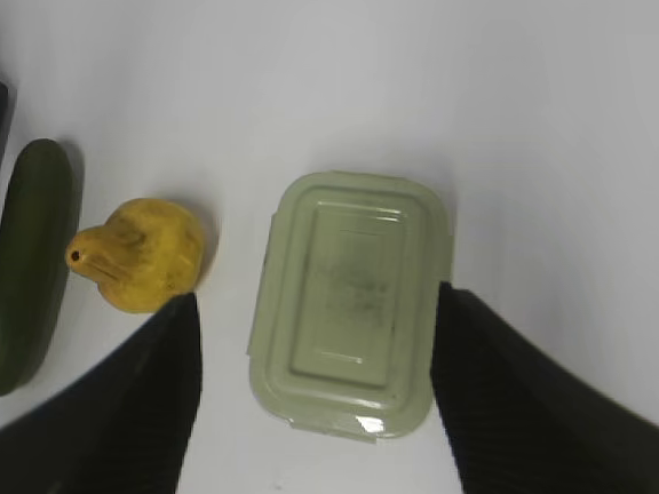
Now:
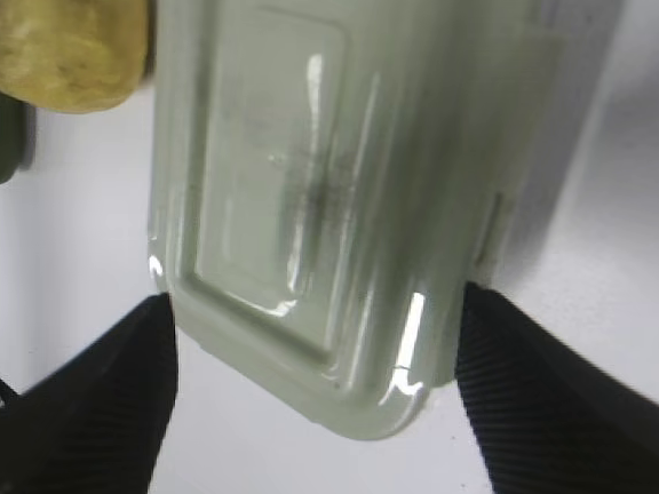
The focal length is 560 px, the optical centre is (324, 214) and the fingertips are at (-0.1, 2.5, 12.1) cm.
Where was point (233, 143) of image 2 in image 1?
[323, 288]
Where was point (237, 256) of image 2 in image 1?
[325, 348]
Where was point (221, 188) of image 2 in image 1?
[314, 313]
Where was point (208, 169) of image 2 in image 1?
[306, 304]
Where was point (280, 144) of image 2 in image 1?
[351, 284]
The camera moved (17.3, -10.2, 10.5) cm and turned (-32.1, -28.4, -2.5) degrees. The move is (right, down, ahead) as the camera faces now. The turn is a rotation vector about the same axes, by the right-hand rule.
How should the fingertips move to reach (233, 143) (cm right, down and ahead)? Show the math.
Same point in image 1: (323, 288)
Lens distortion: small
Without the rotation = (323, 288) rotated by (32.1, 28.4, 2.5) degrees = (654, -56)
Shift in x = 654 - 233 = 421 px
Pixels from centre = 654 - 324 = 330 px
Depth = (focal length * move right - pixels from centre * move ahead) / shift = (560 * 17.3 - 330 * 10.5) / 421 = (9688 - 3465) / 421 = 6223 / 421 = 14.8 cm
Right of the camera = (x - centre x) * depth / focal length = (233 - 324) * 14.8 / 560 = -2.4 cm
Down from the camera = (y - centre y) * depth / focal length = (143 - 214) * 14.8 / 560 = -1.9 cm
Offset = (right, down, depth) - fingertips = (-2.4, -1.9, 14.8) - (-0.1, 2.5, 12.1) = (-2.3, -4.4, 2.7) cm
Between the fingers? no
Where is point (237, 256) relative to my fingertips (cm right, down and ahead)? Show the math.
Same point in image 1: (325, 348)
Lens distortion: small
Without the rotation = (325, 348) rotated by (32.1, 28.4, 2.5) degrees = (642, 21)
Shift in x = 642 - 237 = 405 px
Pixels from centre = 642 - 324 = 318 px
Depth = (focal length * move right - pixels from centre * move ahead) / shift = (560 * 17.3 - 318 * 10.5) / 405 = (9688 - 3339) / 405 = 6349 / 405 = 15.7 cm
Right of the camera = (x - centre x) * depth / focal length = (237 - 324) * 15.7 / 560 = -2.4 cm
Down from the camera = (y - centre y) * depth / focal length = (256 - 214) * 15.7 / 560 = 1.2 cm
Offset = (right, down, depth) - fingertips = (-2.4, 1.2, 15.7) - (-0.1, 2.5, 12.1) = (-2.3, -1.3, 3.6) cm
Between the fingers? no
